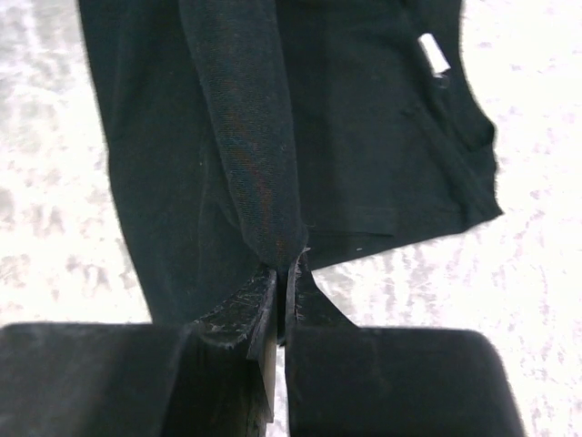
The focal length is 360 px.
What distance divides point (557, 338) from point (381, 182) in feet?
0.726

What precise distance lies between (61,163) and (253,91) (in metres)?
0.206

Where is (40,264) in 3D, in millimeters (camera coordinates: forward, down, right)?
(268, 36, -195)

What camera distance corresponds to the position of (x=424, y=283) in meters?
0.303

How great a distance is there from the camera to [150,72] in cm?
24.6

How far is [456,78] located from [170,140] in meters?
0.227

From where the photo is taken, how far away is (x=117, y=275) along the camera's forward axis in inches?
10.83

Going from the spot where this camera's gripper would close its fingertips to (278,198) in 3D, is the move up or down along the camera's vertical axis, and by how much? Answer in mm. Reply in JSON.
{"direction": "up", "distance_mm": 25}

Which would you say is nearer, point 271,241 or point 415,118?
point 271,241

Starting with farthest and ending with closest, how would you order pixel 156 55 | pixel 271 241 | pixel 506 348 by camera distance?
pixel 506 348 > pixel 156 55 > pixel 271 241

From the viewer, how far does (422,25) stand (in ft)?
0.907

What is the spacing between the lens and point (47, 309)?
272 mm

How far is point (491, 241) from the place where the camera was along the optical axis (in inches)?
12.04

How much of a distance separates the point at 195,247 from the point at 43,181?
5.15 inches

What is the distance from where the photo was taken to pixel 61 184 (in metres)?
0.265

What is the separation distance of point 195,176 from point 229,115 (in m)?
0.118

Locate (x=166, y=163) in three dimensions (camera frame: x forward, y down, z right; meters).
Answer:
(0.251, -0.037, -0.092)

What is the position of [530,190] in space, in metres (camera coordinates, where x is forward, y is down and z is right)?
(0.305, -0.022, 0.200)

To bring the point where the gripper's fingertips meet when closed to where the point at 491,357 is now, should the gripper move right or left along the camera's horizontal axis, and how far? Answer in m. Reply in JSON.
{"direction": "right", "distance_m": 0.023}

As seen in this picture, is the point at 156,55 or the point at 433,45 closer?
the point at 156,55

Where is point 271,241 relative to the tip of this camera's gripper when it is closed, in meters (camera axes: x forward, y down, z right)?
(-0.017, -0.009, -0.005)

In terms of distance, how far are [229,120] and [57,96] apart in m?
0.203

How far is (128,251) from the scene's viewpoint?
270 millimetres

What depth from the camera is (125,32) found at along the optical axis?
240mm

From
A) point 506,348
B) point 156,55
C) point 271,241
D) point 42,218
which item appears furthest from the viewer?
point 506,348

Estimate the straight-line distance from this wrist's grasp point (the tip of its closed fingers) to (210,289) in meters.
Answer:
0.101
